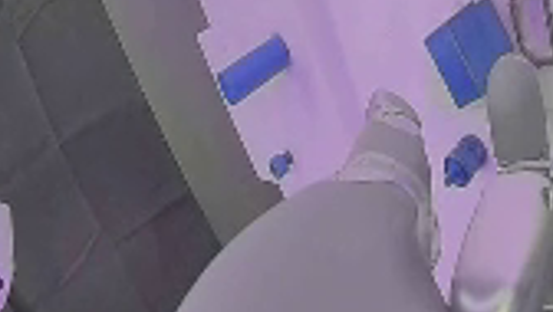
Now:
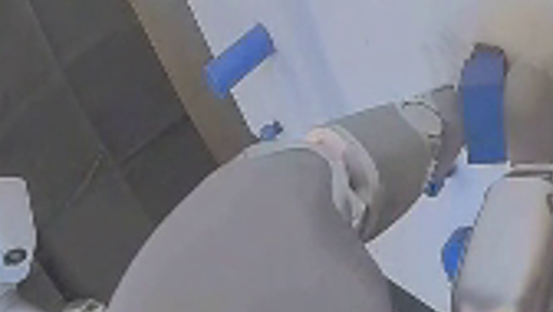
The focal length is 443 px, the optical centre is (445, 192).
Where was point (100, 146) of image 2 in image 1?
[96, 225]
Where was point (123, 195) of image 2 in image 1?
[119, 277]
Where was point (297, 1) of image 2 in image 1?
[317, 3]
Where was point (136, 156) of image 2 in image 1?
[133, 237]
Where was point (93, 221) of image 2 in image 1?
[88, 302]
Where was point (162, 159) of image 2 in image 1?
[159, 242]
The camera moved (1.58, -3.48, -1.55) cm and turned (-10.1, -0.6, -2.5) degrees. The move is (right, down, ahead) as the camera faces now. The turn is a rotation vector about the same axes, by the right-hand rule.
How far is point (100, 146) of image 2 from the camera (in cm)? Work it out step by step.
Match in image 1: (96, 225)
Lens distortion: too large to triangulate
Depth by eye ≈ 85.3 cm
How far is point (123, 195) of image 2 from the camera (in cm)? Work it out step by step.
Match in image 1: (119, 277)
Lens distortion: too large to triangulate
Depth by eye ≈ 92.9 cm
